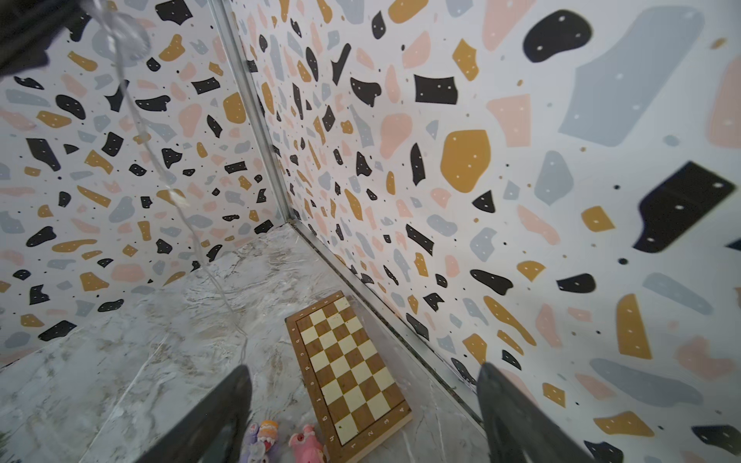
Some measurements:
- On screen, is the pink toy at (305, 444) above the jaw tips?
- no
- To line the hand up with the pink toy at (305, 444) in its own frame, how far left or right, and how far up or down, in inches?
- left: 3.2in and down: 12.2in
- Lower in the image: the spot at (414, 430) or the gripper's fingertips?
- the spot at (414, 430)
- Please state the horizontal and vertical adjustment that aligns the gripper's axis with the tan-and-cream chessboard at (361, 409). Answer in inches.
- left: 0.3in and down: 11.3in
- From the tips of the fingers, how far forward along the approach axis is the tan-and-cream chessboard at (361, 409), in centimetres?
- approx. 16.0cm
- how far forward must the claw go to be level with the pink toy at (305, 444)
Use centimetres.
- approx. 12.9cm
